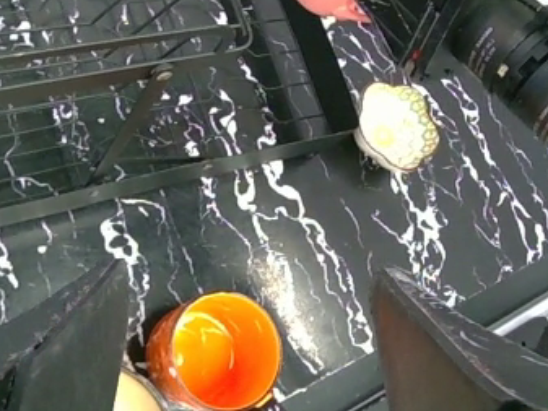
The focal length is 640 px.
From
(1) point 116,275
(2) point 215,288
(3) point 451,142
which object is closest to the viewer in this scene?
(1) point 116,275

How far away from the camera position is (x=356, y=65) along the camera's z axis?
27.56 inches

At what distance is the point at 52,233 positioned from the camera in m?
0.514

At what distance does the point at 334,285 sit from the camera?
2.017ft

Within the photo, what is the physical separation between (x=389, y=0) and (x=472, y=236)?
350mm

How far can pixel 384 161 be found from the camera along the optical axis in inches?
25.27

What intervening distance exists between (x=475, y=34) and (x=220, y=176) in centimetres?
28.3

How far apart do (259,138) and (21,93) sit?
0.349 m

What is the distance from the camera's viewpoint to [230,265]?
573 mm

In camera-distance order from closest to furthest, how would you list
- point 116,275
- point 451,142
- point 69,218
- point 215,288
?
point 116,275 → point 69,218 → point 215,288 → point 451,142

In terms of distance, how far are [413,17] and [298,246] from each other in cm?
25.6

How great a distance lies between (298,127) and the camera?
64.4cm

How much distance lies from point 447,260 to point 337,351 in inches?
6.77

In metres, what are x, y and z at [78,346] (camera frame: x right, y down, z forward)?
(-0.033, 0.024, 0.105)

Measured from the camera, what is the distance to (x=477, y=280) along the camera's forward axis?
2.280ft

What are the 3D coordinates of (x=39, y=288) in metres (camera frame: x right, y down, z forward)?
(-0.185, 0.066, 0.498)

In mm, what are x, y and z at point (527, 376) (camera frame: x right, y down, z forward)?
(34, 23, 85)

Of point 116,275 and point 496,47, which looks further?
point 496,47

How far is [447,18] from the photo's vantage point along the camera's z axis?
0.382 metres

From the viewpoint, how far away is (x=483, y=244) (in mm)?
712

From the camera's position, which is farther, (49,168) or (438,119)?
(438,119)

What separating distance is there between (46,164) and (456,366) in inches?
19.18

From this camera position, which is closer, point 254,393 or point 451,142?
point 254,393
